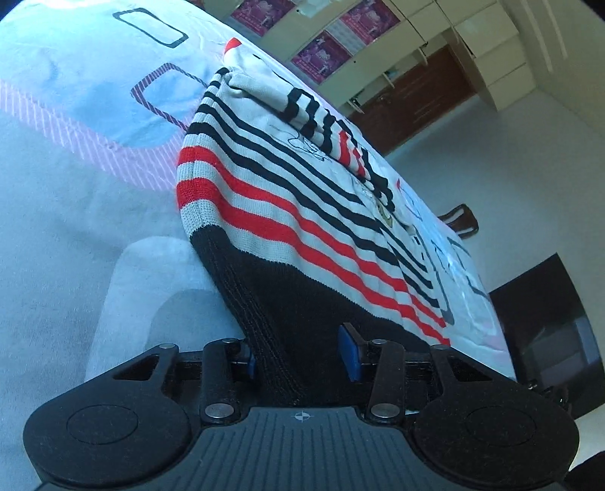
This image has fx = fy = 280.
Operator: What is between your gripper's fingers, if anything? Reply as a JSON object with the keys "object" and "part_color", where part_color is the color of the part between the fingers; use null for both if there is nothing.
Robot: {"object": "knitted garment", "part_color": "black"}
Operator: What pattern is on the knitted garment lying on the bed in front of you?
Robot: Horizontal stripes
Operator: what is distance of the bedsheet seen at column 68, row 196 to the camera
(Unit: centimetres) Leave out the unit.
Robot: 9
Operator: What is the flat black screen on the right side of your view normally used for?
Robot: Watching shows or videos
